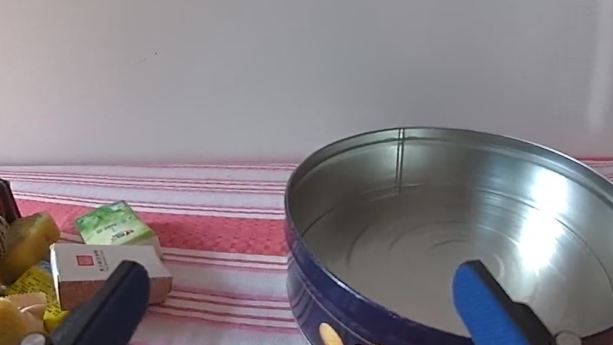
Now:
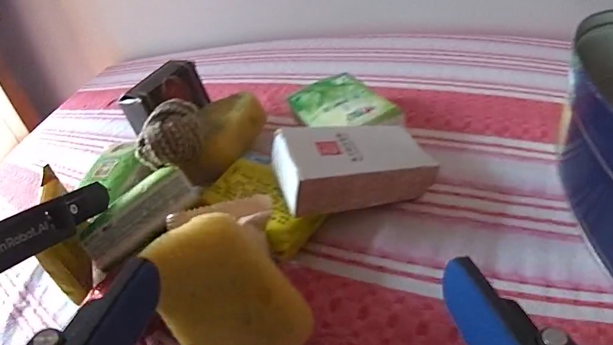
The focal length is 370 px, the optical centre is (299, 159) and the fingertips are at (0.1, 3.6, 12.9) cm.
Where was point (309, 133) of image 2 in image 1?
[74, 249]
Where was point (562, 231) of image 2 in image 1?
[280, 325]
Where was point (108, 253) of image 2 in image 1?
out of view
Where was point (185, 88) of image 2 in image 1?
[0, 203]
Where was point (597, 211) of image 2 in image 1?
[308, 309]
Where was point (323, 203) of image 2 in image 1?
[79, 300]
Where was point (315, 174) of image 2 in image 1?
[71, 278]
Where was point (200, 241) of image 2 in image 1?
out of view
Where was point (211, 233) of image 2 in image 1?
out of view
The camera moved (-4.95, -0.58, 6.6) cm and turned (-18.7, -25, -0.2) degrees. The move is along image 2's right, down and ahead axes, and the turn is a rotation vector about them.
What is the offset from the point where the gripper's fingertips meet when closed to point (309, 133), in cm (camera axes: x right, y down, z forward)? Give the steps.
Same point in image 1: (74, 249)
Lens distortion: too large to triangulate
Estimated depth ≈ 18.1 cm
Right of the camera = (x − centre x) × depth / focal length = (309 − 299) × 18.1 / 370 = 0.5 cm
Down from the camera = (y − centre y) × depth / focal length = (133 − 159) × 18.1 / 370 = -1.3 cm
From the fingertips = (right, down, depth) − fingertips = (0.5, -1.3, 18.1) − (0.1, 3.6, 12.9) = (0.4, -4.9, 5.2) cm
Would closing now pinch that exact spot? no
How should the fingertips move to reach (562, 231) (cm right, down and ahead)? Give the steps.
Same point in image 1: (280, 325)
Lens distortion: too large to triangulate
Estimated depth ≈ 14.8 cm
Right of the camera ≈ 13.1 cm
Down from the camera ≈ 3.6 cm
From the fingertips = (right, down, depth) − fingertips = (13.1, 3.6, 14.8) − (0.1, 3.6, 12.9) = (13.0, 0.0, 1.9) cm
Would closing now pinch that exact spot? no
